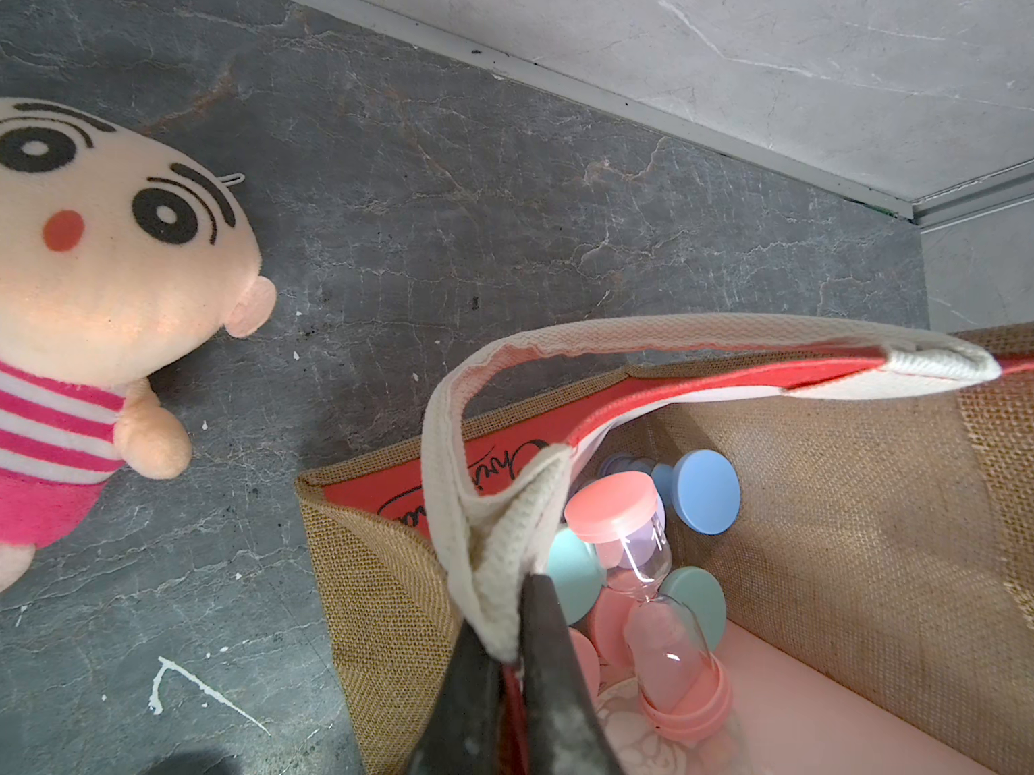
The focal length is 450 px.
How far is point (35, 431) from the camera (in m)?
0.177
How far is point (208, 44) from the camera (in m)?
0.270
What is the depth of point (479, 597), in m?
0.078
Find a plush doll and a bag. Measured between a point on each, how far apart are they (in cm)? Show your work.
Plush doll: pixel (86, 247), depth ≈ 16.8 cm
Bag: pixel (918, 557), depth ≈ 18.9 cm
Difference across the image ≈ 34.8 cm
Depth difference = 18.9 − 16.8 = 2.1 cm
Straight-line distance = √(difference across the image² + depth difference²) = √(34.8² + 2.1²) = 34.9 cm
